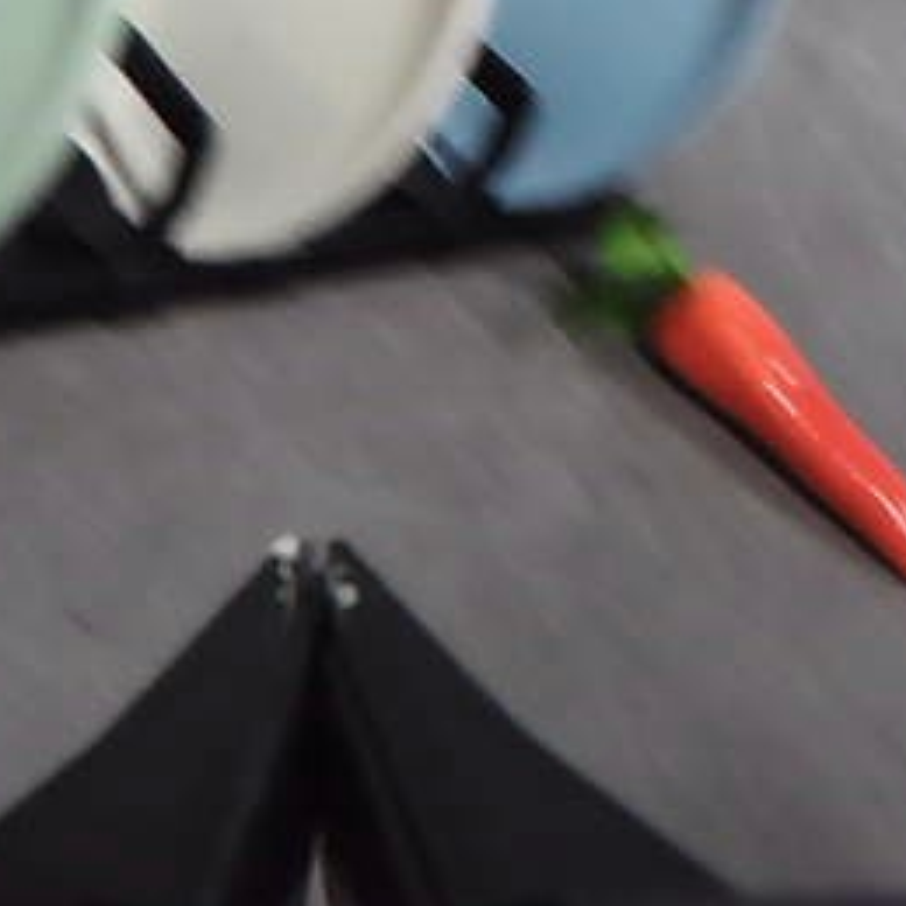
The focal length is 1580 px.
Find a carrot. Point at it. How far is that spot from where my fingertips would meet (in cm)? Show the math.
Where the fingertips would meet: pixel (311, 596), depth ≈ 13.3 cm
Carrot: pixel (711, 334), depth ≈ 59.3 cm
Forward = object depth − fingertip depth = 59.3 − 13.3 = 46.0 cm
Right of the fingertips ≈ 14.9 cm
Down from the fingertips ≈ -0.5 cm
Straight-line distance = √(forward² + right² + down²) = √(46.0² + 14.9² + (-0.5)²) = 48.4 cm
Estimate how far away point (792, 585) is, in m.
0.54
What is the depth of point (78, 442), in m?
0.50
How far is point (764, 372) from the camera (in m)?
0.58
